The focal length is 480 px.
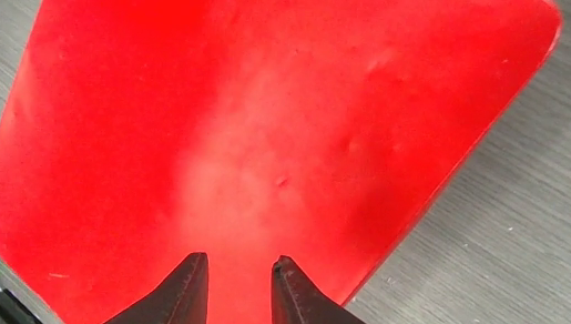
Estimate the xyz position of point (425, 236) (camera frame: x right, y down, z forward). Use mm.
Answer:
(70, 38, 247)

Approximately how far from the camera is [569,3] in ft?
0.727

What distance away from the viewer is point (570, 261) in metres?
0.226

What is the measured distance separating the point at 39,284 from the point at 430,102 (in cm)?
22.2

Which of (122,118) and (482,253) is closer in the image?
(122,118)

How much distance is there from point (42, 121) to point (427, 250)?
20.6 centimetres

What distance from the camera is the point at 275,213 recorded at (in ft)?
0.649

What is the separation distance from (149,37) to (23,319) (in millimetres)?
273

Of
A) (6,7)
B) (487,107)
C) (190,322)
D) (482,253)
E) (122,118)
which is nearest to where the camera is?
(190,322)

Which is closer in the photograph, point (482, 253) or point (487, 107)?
point (487, 107)

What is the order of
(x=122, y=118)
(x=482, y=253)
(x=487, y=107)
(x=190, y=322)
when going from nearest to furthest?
1. (x=190, y=322)
2. (x=487, y=107)
3. (x=122, y=118)
4. (x=482, y=253)

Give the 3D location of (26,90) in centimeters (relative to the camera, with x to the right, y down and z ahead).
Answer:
(-13.2, -3.6, 23.7)

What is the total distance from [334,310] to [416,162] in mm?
95

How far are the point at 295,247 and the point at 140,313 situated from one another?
110 millimetres

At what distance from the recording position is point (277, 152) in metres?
0.195

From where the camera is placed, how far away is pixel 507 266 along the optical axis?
235mm

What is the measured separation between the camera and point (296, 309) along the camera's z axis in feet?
0.318

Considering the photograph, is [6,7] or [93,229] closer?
[93,229]

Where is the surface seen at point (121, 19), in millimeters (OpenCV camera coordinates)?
(-73, -63, 214)

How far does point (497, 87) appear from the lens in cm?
17.1

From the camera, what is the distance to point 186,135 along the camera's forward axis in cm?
20.8

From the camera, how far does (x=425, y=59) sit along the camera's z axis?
0.176 metres

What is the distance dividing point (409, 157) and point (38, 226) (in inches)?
7.66
